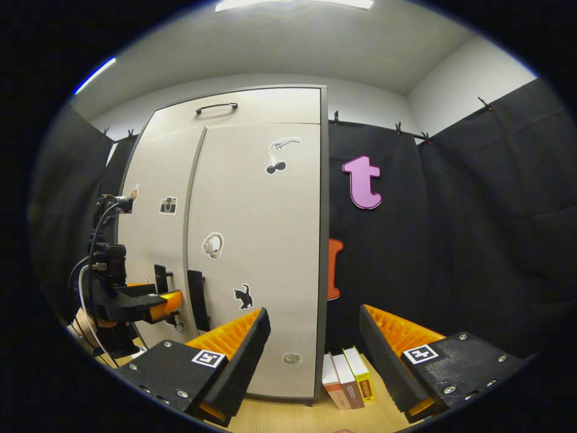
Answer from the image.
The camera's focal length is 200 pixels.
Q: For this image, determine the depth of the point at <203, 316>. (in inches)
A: Looks like 11.7 inches.
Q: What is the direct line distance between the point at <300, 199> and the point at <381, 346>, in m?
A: Somewhere around 0.288 metres.
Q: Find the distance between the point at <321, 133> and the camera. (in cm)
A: Its depth is about 35.2 centimetres.
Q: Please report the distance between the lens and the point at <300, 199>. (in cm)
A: The depth is 33.5 centimetres.
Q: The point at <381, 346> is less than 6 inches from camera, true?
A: Yes.
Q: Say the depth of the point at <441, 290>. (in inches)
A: That's 24.0 inches.
